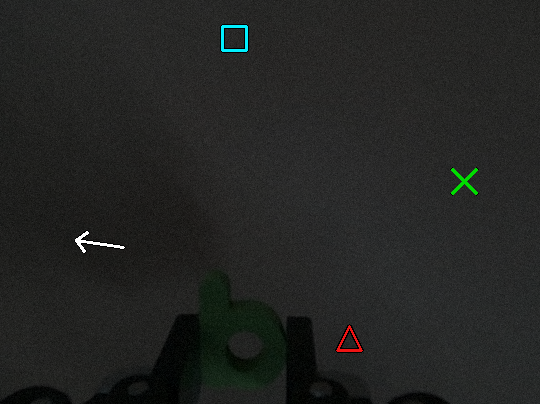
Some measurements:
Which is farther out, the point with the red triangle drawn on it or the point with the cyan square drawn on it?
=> The point with the red triangle drawn on it
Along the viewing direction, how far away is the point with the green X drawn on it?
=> 219mm
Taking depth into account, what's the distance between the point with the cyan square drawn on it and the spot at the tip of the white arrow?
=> 89mm
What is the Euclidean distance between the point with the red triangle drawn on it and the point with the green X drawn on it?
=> 79mm
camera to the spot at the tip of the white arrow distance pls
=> 192mm
